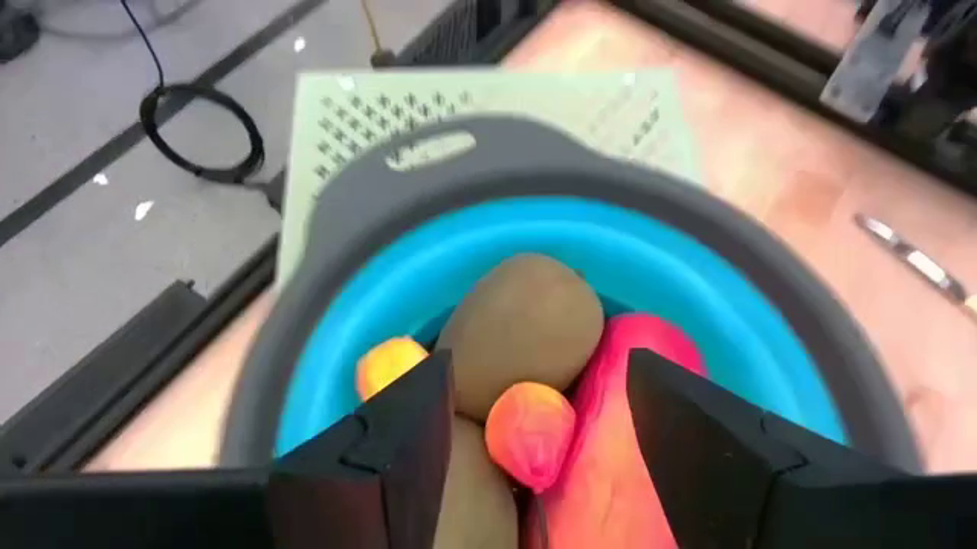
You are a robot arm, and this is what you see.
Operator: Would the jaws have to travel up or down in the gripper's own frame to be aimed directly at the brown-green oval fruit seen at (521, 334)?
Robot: down
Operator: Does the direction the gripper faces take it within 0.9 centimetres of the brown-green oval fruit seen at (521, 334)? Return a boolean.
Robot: false
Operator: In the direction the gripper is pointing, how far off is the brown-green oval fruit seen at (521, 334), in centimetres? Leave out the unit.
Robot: 5.9
